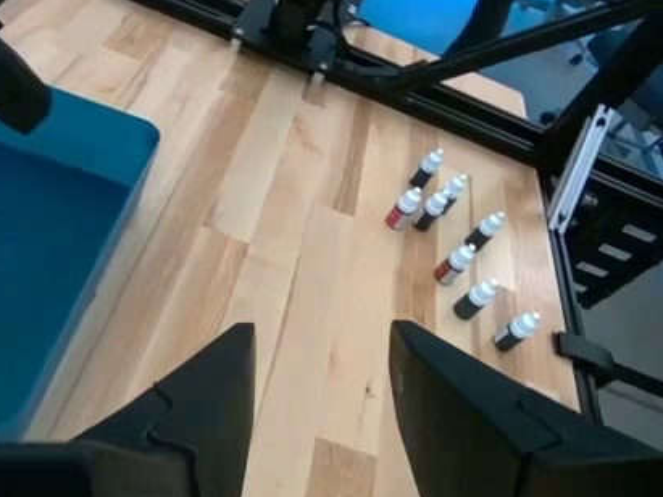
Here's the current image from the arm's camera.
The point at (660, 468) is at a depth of 0.04 meters.
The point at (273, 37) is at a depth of 0.62 meters.
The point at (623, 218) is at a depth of 0.74 meters.
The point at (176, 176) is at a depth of 0.46 meters.
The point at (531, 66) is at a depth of 3.20 meters.
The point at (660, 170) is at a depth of 2.78 meters.
